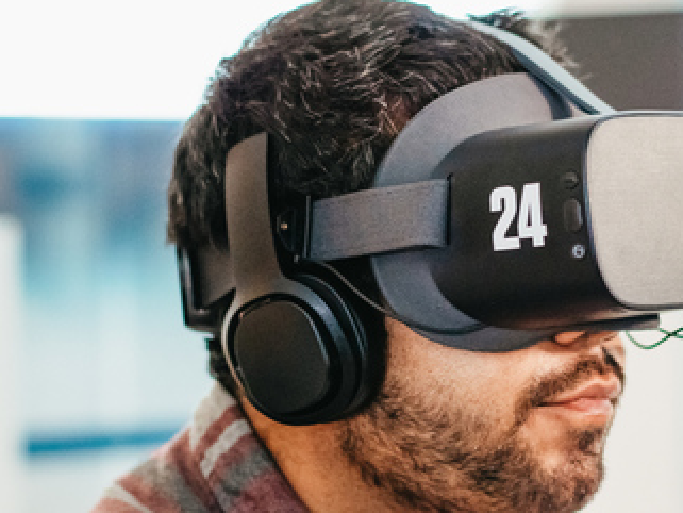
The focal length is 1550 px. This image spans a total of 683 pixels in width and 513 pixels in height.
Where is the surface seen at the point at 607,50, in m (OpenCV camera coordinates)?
(0.26, -0.20, 1.50)

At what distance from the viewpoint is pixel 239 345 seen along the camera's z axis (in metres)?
1.03

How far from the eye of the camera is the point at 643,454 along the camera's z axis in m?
2.97

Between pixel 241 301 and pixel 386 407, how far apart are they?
0.41 feet

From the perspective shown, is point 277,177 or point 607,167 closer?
point 607,167

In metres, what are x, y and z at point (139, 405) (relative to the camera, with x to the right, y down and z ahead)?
(-0.75, 0.56, 5.83)

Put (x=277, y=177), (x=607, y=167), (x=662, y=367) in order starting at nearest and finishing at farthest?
(x=607, y=167), (x=277, y=177), (x=662, y=367)

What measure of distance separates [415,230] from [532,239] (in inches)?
3.8

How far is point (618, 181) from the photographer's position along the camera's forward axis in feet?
2.88

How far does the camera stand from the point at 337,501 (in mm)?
1046

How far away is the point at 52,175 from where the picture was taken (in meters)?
5.60

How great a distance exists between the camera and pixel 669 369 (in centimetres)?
292

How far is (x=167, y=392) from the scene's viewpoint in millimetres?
5877

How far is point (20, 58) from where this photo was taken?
210 inches

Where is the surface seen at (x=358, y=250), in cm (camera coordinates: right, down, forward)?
(1, 0, 100)

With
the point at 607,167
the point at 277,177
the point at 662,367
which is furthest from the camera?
the point at 662,367

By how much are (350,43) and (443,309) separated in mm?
191

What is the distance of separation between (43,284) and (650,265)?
16.3 ft

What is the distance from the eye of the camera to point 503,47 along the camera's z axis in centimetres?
104

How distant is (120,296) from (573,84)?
16.0 ft

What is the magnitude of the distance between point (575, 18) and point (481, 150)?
0.59m

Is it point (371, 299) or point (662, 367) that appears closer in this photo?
point (371, 299)

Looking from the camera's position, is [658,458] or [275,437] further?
[658,458]
